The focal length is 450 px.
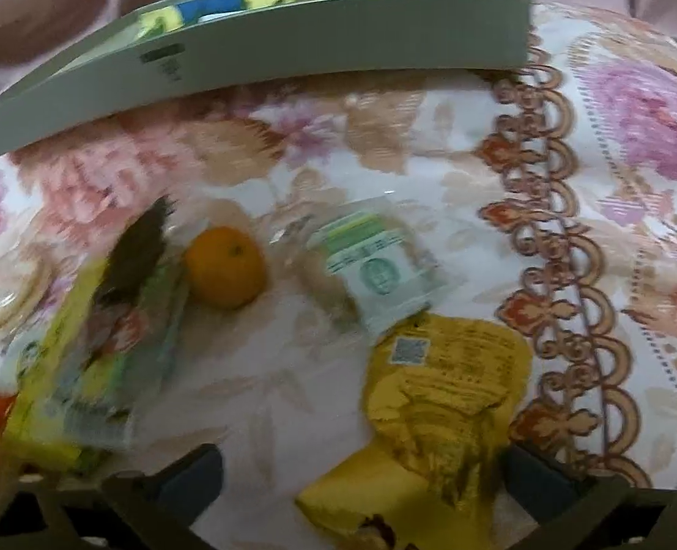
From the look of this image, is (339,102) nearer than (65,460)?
No

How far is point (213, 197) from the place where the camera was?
0.833 feet

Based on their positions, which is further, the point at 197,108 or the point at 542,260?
the point at 197,108

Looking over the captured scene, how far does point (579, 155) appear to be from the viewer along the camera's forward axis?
7.62 inches

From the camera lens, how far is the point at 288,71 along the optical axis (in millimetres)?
194

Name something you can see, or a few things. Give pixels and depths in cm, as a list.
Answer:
- grey shallow box (258, 62): 19.1 cm
- crumpled yellow packet (435, 404): 14.6 cm
- tangerine (225, 265): 19.1 cm
- biscuit pack (374, 270): 17.5 cm

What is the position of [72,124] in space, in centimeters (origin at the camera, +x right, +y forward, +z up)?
(-15.8, 22.7, 9.5)

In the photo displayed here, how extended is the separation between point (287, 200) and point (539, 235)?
0.130m

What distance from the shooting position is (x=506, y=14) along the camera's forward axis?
0.155m

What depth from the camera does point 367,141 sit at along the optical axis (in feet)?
0.752

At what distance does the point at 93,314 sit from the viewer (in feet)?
0.587

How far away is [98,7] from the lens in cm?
40.6

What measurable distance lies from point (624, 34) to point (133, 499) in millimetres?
333

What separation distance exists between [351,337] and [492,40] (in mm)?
140

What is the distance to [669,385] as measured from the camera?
134 mm

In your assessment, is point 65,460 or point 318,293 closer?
point 65,460

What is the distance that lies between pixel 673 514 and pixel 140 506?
0.321ft

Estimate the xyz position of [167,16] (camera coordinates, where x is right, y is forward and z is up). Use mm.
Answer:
(-182, 400, 281)
